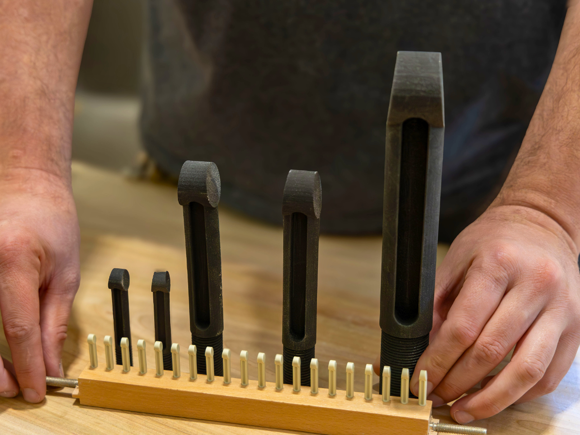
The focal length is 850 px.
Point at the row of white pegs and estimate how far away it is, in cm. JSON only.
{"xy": [261, 369], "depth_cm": 52.2}
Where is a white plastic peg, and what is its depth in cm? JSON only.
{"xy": [350, 380], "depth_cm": 51.1}
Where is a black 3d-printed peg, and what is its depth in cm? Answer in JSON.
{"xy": [412, 209], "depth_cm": 47.8}
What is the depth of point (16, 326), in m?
0.539
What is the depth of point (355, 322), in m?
0.654
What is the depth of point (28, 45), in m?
0.640
